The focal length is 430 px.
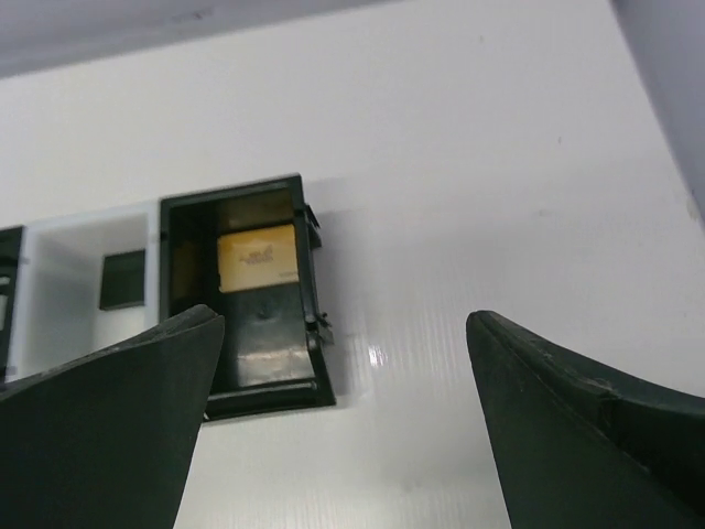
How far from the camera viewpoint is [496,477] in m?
0.335

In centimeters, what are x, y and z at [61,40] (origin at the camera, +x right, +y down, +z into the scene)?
(-35.7, -27.3, 52.9)

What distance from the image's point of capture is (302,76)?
47.1 centimetres

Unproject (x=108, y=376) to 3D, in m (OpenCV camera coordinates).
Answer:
(-0.047, 0.022, 0.083)

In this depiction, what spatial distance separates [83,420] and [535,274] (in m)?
0.371

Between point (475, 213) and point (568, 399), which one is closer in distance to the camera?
point (568, 399)

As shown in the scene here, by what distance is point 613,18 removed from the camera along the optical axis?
450 millimetres

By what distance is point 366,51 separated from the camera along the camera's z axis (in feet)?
1.546

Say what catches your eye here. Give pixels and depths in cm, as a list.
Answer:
- gold-orange card (259, 257): 40.0 cm
- black card (125, 279): 41.1 cm

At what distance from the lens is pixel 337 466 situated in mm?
350

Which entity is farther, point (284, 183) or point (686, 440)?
point (284, 183)

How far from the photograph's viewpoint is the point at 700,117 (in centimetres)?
38.6

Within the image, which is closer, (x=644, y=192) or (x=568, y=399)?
(x=568, y=399)

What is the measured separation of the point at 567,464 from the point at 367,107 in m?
0.419

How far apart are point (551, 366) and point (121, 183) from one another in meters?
0.476

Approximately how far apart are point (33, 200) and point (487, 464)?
1.705 ft

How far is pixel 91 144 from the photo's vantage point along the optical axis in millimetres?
477

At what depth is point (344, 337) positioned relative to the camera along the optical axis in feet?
1.251
